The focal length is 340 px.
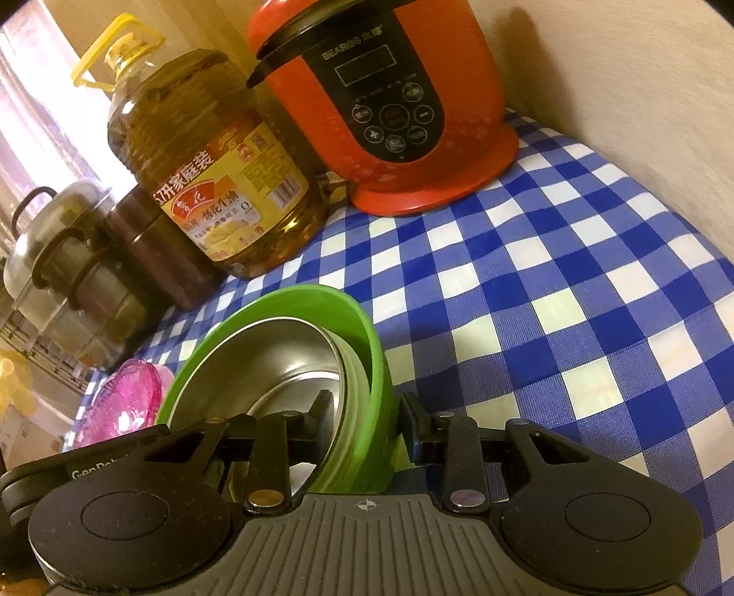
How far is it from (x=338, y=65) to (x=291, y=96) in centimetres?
6.6

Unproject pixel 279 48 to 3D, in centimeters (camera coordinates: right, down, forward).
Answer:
(-6.9, -21.1, 20.2)

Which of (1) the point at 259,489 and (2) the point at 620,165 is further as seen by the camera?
(2) the point at 620,165

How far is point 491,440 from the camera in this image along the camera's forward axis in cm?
8.7

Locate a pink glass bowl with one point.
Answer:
(123, 404)

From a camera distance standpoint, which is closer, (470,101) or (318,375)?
(318,375)

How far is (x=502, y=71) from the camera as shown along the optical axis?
349 millimetres

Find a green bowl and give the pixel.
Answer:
(293, 293)

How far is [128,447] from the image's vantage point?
0.332 feet

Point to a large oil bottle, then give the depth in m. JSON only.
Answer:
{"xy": [220, 183], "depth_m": 0.301}

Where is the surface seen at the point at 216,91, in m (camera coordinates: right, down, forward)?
(-0.149, -0.224, 0.262)

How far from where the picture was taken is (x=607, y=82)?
178 millimetres

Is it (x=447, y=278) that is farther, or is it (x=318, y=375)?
(x=447, y=278)

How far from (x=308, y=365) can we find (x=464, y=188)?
0.220 meters

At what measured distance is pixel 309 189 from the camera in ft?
1.232

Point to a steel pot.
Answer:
(60, 256)

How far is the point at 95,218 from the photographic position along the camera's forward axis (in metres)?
0.376

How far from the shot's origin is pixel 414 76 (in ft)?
0.679

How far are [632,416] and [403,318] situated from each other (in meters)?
0.162

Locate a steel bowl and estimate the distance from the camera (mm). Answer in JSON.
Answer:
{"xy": [275, 361], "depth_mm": 172}

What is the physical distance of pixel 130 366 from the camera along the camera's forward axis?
32.5cm

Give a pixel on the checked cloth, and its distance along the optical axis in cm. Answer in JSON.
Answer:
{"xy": [550, 298], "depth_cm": 19.0}

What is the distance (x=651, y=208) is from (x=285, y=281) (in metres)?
0.347
